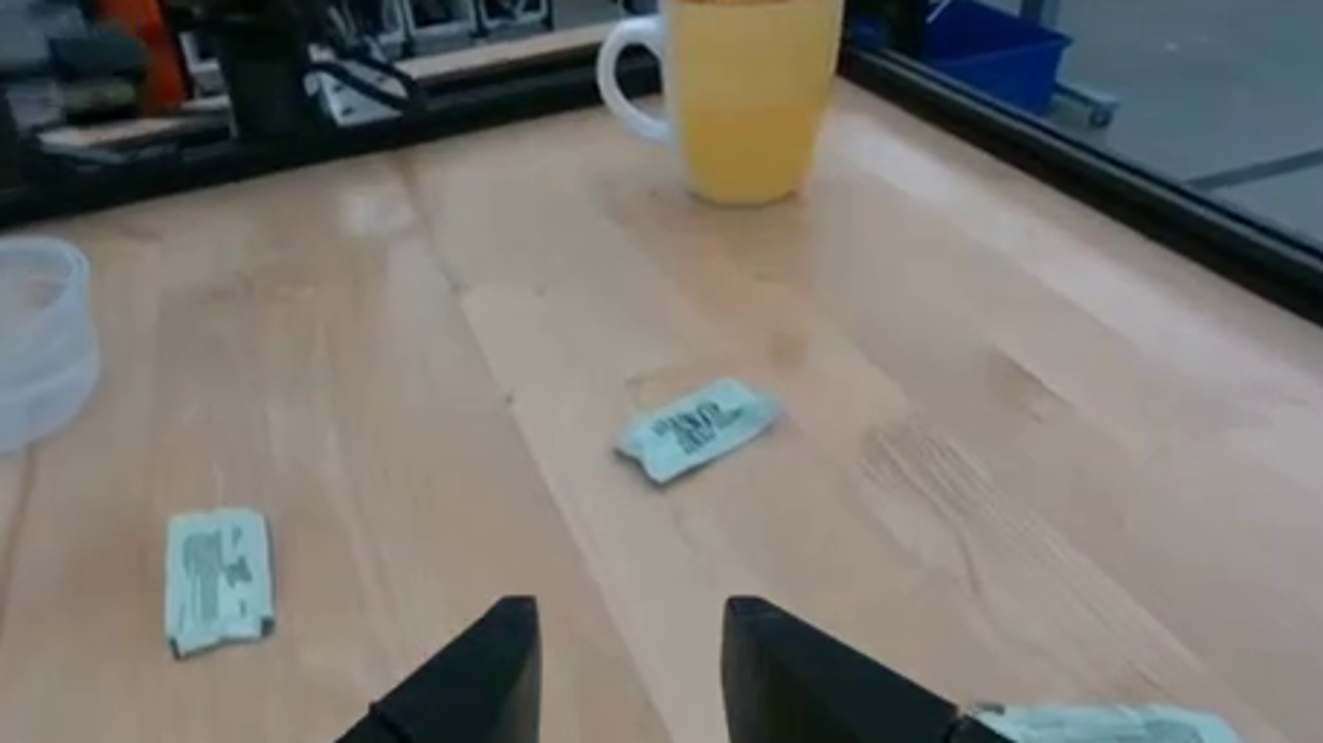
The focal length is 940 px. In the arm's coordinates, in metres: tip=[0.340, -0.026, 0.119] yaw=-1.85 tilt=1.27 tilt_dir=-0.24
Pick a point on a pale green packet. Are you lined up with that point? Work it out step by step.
Pale green packet: pixel (683, 436)
Where the gripper would land if it went straight down: below the picture
Gap right in the picture ≈ 0.027 m
Gap up in the picture ≈ 0.195 m
Picture right, in the arm's axes = (cos(yaw), sin(yaw)) = (cos(-1.85), sin(-1.85)) = (-0.276, -0.961)
Picture up, in the arm's axes = (-sin(yaw), cos(yaw)) = (0.961, -0.276)
Move = gap right * picture right + gap up * picture up = 0.027 * (-0.276, -0.961) + 0.195 * (0.961, -0.276) = (0.180, -0.080) m
New position = tip + move = (0.340, -0.026) + (0.180, -0.080) = (0.520, -0.106) m
Length of the move = sqrt(0.180^2 + (-0.080)^2) = 0.197 m
Lined up (within 0.02 m)? 0.197 >= 0.02, so no
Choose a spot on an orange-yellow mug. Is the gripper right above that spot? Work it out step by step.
Orange-yellow mug: pixel (741, 36)
Where the gripper would land if it went straight down: below the picture
Gap right in the picture ≈ 0.077 m
Gap up in the picture ≈ 0.371 m
Picture right, in the arm's axes = (cos(yaw), sin(yaw)) = (cos(-1.85), sin(-1.85)) = (-0.276, -0.961)
Picture up, in the arm's axes = (-sin(yaw), cos(yaw)) = (0.961, -0.276)
Move = gap right * picture right + gap up * picture up = 0.077 * (-0.276, -0.961) + 0.371 * (0.961, -0.276) = (0.335, -0.176) m
New position = tip + move = (0.340, -0.026) + (0.335, -0.176) = (0.675, -0.202) m
Length of the move = sqrt(0.335^2 + (-0.176)^2) = 0.378 m
Lined up (within 0.02 m)? 0.378 >= 0.02, so no
